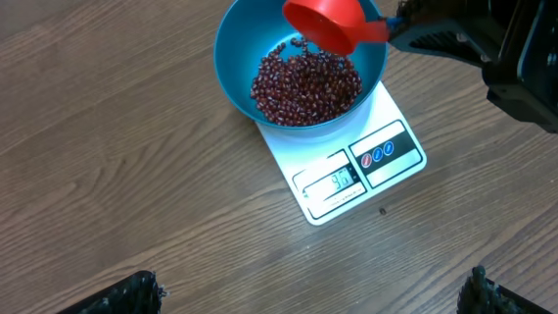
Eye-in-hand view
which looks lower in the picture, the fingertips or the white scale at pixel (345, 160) The fingertips are lower in the picture.
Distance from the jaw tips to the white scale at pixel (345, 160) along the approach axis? 26.2 centimetres ahead.
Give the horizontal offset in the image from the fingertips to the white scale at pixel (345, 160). Just about 3.4 centimetres right.
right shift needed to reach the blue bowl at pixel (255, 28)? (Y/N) N.
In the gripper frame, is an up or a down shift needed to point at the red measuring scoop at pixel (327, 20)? It's up.
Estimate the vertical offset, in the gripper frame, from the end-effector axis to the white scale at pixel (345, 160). Shift 6.9 centimetres down.
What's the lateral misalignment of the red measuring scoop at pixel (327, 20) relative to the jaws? Probably 0.9 centimetres right.
